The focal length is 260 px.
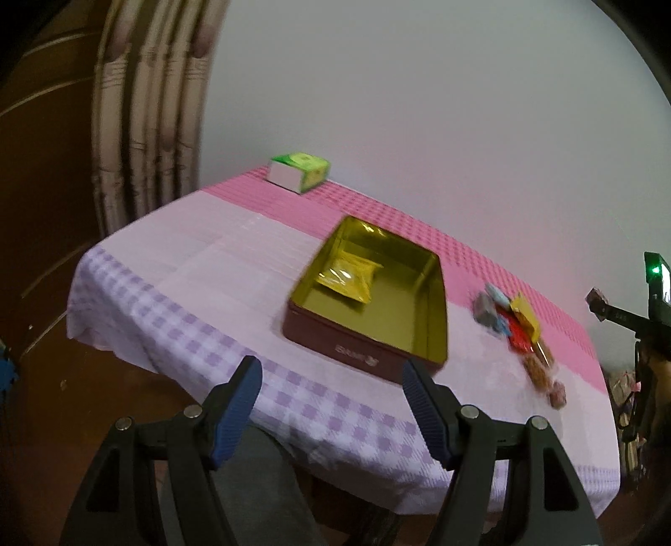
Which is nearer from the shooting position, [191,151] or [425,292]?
[425,292]

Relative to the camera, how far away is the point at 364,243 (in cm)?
43.8

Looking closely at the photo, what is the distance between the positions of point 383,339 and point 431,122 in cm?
52.4

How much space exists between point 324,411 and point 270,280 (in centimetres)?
17.9

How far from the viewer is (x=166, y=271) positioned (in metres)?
0.282

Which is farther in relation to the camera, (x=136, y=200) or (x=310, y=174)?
(x=136, y=200)

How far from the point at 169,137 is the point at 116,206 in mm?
285

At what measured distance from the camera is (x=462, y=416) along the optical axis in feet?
0.221

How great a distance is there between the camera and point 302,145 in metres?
0.637

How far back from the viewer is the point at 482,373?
309mm

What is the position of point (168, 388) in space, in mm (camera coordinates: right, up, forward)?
(-475, -287, 605)

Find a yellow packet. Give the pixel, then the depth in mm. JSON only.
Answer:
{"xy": [345, 279], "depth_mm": 342}

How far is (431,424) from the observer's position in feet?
0.246

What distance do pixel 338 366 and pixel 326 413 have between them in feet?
0.182

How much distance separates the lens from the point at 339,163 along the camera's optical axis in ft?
2.083

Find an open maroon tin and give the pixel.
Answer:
[369,336]

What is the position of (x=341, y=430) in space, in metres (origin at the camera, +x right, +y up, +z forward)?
(0.009, -0.127, 0.209)

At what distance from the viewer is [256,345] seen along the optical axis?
252 millimetres

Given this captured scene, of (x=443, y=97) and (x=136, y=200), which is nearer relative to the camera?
(x=443, y=97)
